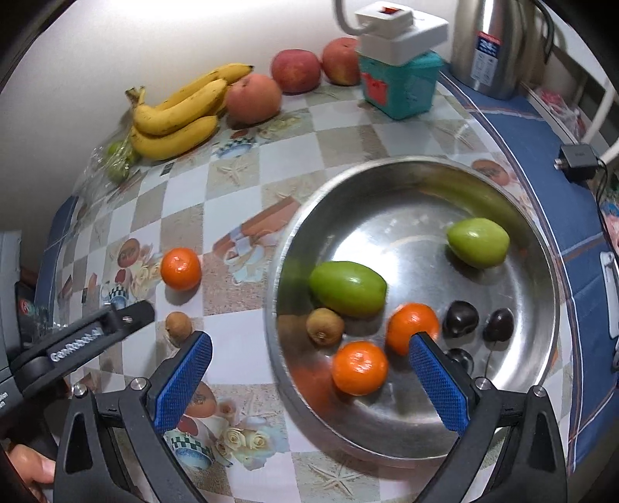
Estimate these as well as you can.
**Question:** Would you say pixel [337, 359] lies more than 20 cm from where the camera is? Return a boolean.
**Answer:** false

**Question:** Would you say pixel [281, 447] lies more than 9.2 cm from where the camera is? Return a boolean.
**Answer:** true

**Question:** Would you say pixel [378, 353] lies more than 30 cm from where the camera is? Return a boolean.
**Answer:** false

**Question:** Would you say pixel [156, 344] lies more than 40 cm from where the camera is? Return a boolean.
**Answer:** false

